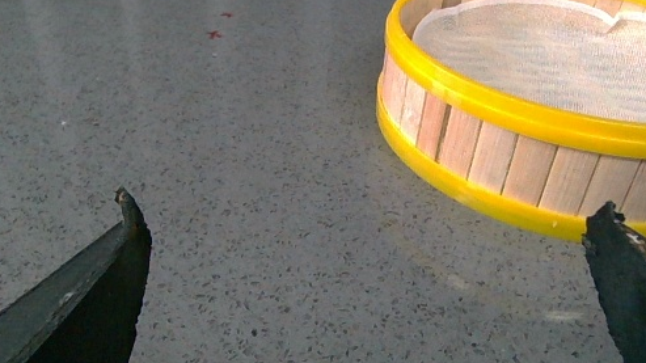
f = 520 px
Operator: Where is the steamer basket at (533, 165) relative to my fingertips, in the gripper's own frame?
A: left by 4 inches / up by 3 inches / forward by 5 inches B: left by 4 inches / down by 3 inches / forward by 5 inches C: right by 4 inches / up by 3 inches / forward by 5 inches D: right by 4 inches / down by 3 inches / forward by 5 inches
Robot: D
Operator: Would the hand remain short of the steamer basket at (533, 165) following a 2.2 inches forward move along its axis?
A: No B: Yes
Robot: B
